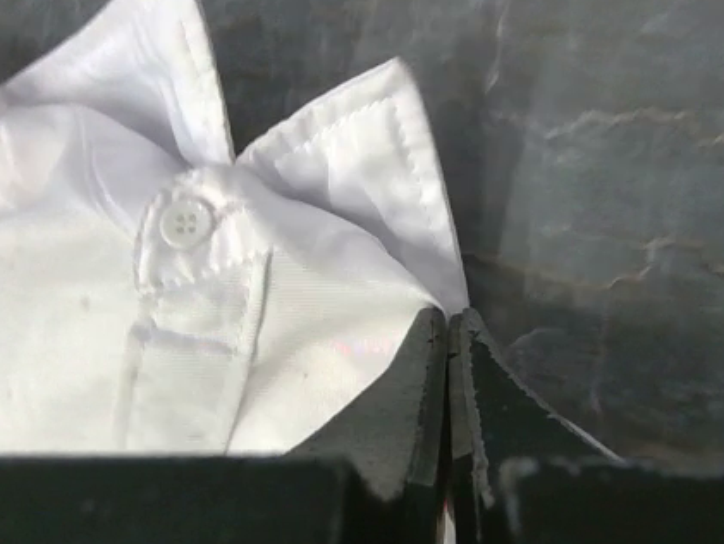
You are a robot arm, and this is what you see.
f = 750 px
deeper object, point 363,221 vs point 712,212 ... point 363,221
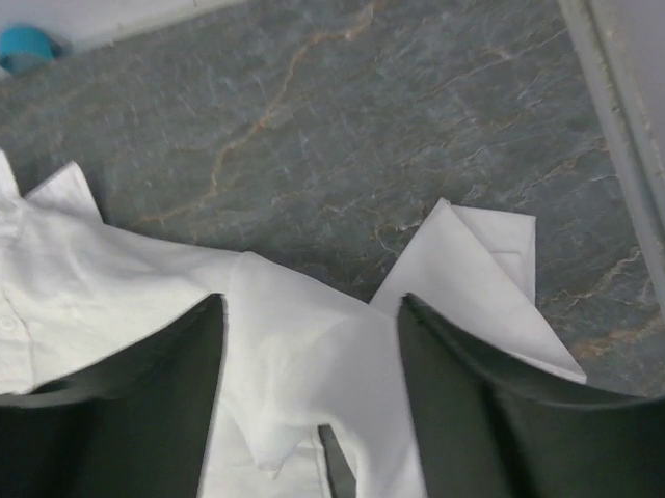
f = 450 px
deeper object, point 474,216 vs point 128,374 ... point 474,216
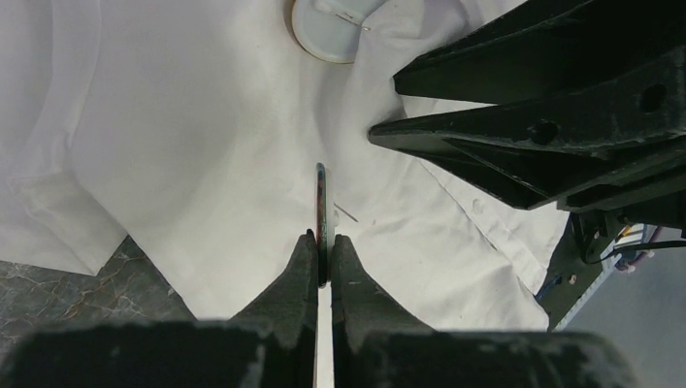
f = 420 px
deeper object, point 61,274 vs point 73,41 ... point 61,274
